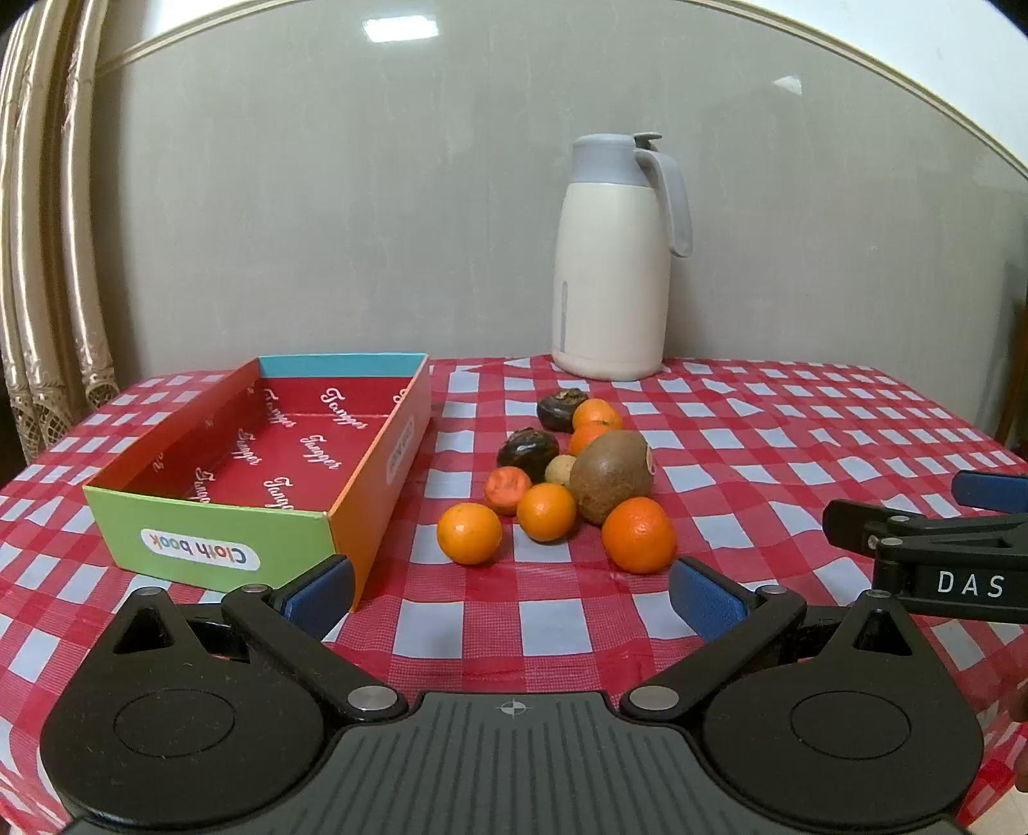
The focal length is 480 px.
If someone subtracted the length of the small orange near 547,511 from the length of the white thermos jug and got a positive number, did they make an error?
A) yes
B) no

B

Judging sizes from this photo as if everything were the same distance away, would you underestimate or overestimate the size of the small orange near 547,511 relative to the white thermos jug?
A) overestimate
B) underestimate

A

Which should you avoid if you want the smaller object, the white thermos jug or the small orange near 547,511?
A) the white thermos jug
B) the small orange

A

